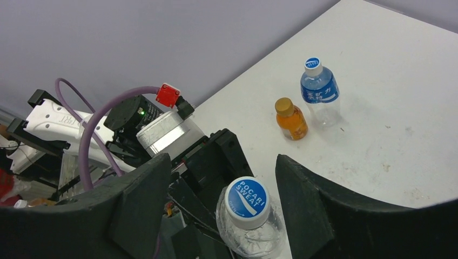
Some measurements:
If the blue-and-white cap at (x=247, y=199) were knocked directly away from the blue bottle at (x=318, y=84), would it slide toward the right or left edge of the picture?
left

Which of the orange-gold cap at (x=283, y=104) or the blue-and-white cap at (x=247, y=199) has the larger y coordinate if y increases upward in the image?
the orange-gold cap

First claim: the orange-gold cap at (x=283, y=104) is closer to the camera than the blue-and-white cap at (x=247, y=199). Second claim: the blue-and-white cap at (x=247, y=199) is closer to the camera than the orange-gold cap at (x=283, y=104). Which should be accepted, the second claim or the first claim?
the second claim

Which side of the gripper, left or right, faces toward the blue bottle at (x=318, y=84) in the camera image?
right

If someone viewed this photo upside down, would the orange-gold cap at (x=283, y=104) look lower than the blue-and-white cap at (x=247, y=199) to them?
yes

